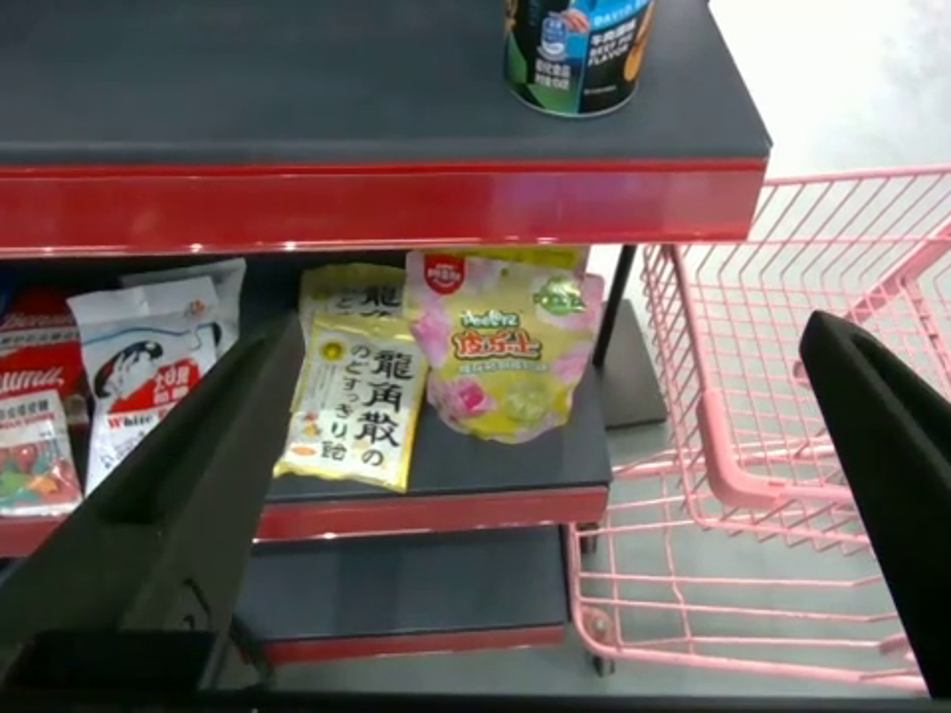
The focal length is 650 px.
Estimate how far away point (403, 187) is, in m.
0.29
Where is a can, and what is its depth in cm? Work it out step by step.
Pixel: (573, 38)
Opposite edges: (506, 58), (642, 58)
Size in the image = 642 − 506 = 136 px
True size ≈ 6.1 cm
Depth = focal length × true size ÷ size in the image = 650 × 6.1 ÷ 136 = 29.2 cm
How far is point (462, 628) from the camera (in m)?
0.96
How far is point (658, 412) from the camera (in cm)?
124.7
